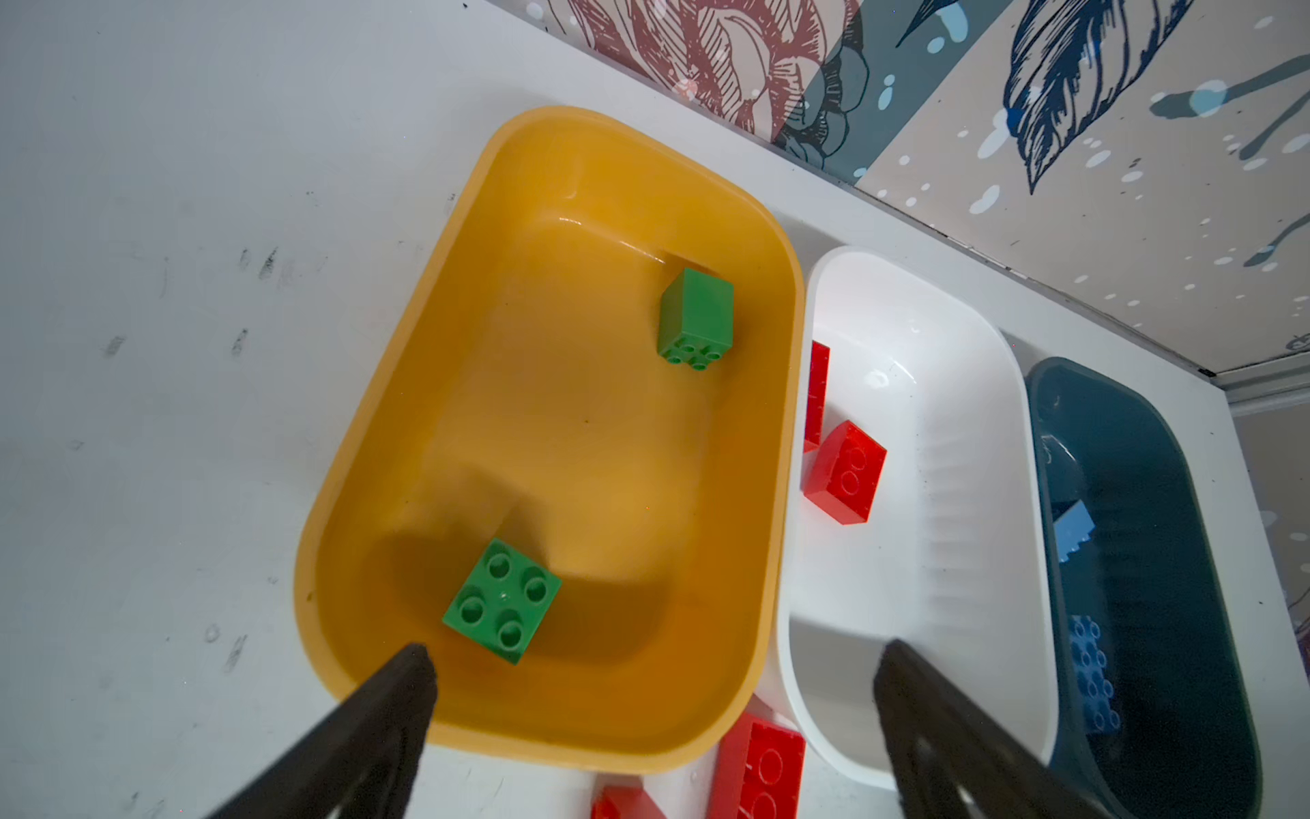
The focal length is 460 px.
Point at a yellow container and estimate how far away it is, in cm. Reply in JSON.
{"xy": [497, 284], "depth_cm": 24.4}
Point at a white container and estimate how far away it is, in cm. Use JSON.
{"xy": [922, 567], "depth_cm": 29.4}
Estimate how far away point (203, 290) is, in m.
0.201
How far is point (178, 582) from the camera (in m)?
0.172
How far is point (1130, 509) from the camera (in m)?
0.345
